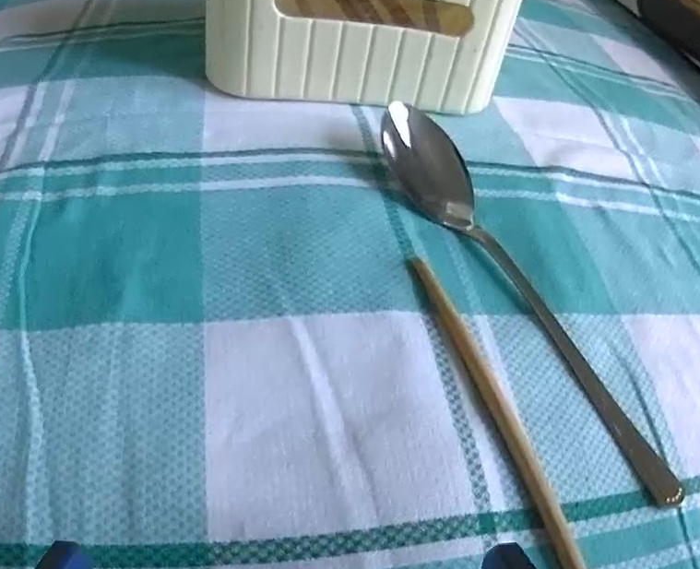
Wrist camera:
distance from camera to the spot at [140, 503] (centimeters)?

About 14.0 cm.

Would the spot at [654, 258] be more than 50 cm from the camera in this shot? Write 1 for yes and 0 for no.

0

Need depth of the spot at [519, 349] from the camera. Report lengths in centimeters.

Around 20.4 cm.

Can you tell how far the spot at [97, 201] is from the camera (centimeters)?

Roughly 22.1 cm.

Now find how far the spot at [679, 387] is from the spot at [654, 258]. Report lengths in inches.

Around 3.2 in, point to point.

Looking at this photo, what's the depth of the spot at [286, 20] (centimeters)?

I'd say 25.9 cm.

